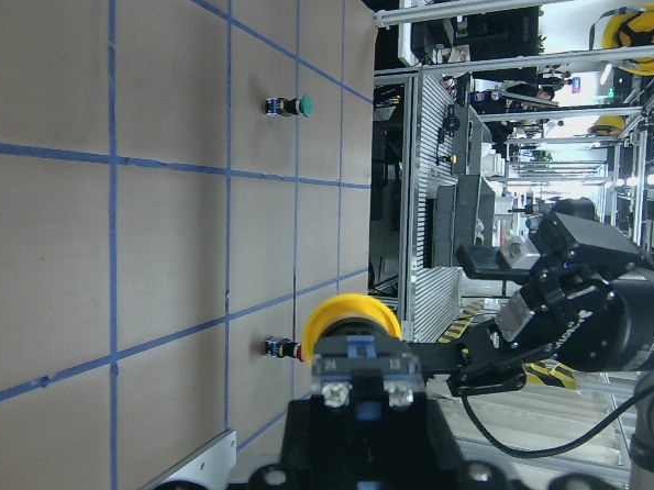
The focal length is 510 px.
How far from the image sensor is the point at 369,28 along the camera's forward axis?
4.579ft

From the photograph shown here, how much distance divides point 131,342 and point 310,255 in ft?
1.763

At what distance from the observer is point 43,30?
1.681ft

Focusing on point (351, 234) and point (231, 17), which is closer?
point (231, 17)

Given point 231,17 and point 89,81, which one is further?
point 231,17

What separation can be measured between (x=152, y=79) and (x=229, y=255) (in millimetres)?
299

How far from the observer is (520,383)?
0.358 metres

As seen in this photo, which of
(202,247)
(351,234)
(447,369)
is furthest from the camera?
(351,234)

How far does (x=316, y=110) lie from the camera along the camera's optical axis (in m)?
1.112

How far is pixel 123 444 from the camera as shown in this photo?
2.103 ft

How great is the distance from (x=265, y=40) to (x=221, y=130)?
220 mm

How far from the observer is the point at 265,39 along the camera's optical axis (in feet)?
2.966

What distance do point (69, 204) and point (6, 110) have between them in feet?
0.371

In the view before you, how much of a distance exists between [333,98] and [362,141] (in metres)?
0.216

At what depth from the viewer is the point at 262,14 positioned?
0.888 m

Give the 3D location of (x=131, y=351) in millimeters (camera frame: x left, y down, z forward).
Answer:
(249, 135, 645)

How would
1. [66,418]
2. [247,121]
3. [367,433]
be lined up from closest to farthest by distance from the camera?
1. [367,433]
2. [66,418]
3. [247,121]

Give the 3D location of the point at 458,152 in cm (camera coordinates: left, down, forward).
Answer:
(-66.4, -46.8, 257.5)

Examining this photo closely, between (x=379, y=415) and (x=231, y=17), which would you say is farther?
(x=231, y=17)

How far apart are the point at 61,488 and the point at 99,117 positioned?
41.8cm

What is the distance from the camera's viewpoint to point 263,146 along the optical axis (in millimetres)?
915

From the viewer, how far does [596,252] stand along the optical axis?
28.3cm

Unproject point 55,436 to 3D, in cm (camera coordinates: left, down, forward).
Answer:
(29.5, 20.8, 54.8)
